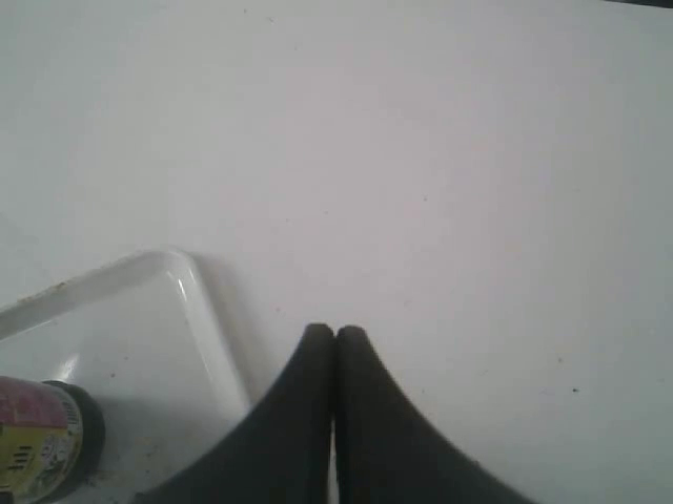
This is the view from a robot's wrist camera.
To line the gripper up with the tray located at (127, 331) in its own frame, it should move 13 cm to the left and 11 cm down.
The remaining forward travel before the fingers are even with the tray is 19 cm.
